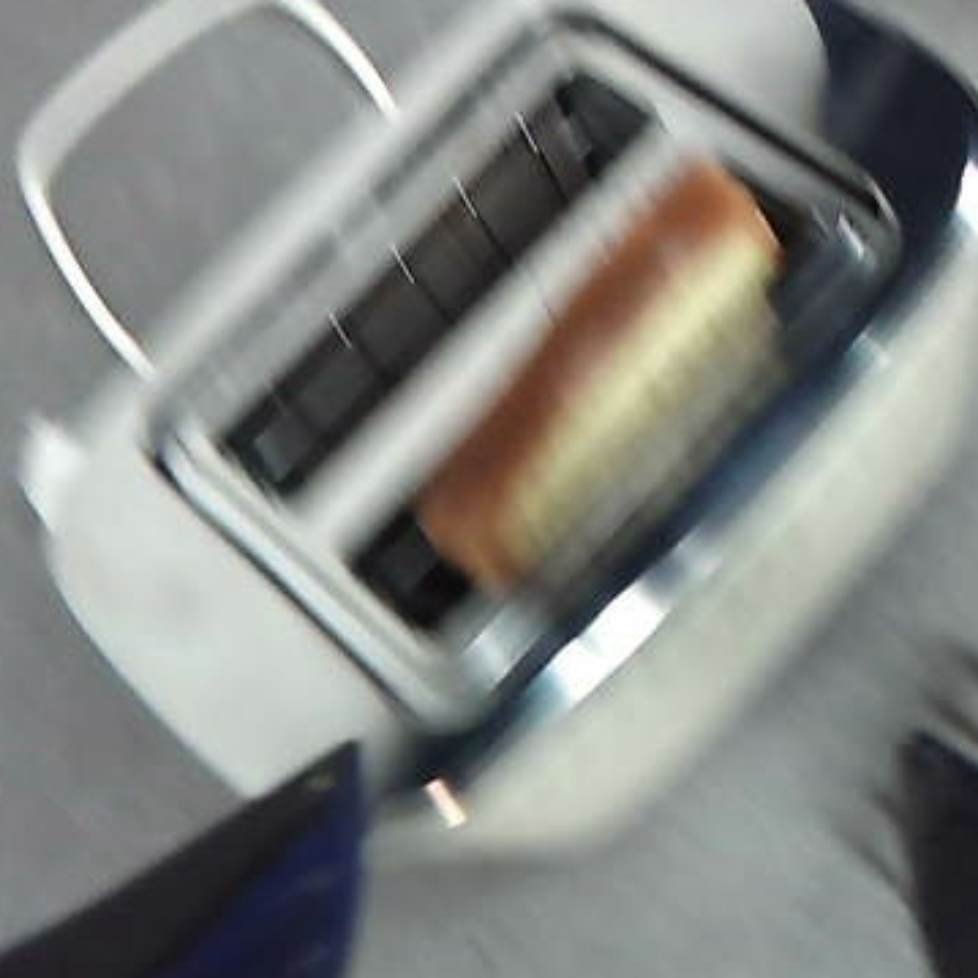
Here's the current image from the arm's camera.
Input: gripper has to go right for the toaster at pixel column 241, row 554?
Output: no
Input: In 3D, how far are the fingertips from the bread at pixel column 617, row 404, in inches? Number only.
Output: 6.5
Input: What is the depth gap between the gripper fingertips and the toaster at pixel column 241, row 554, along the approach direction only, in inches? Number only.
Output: 6.7
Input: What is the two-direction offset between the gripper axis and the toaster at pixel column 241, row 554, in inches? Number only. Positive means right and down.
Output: -3.8, 1.6
